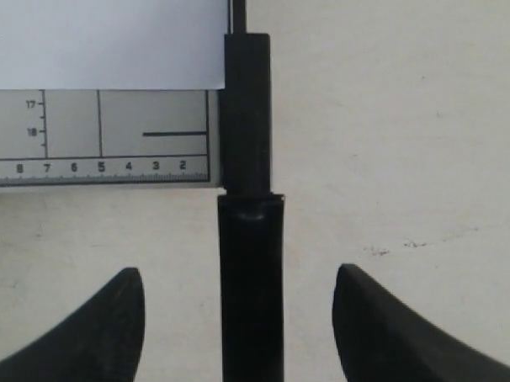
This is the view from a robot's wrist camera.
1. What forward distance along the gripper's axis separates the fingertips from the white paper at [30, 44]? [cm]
6cm
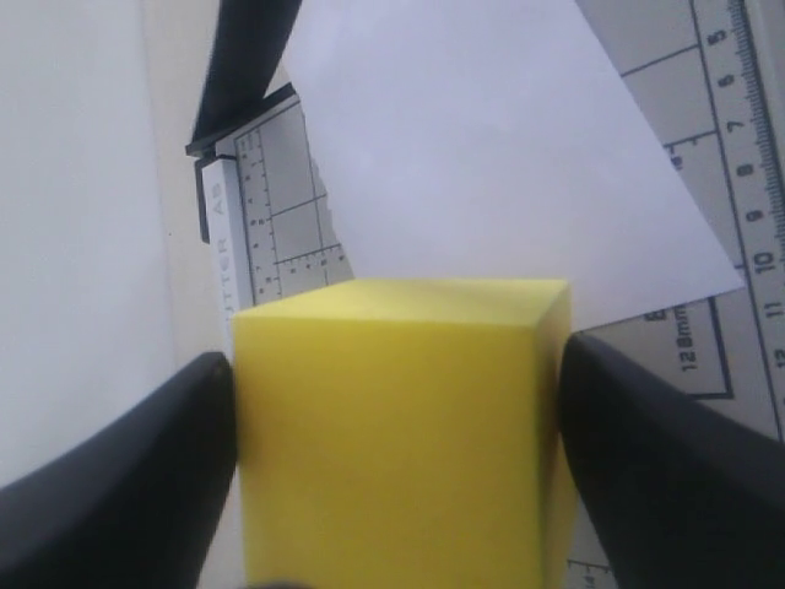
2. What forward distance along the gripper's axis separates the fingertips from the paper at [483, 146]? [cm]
7cm
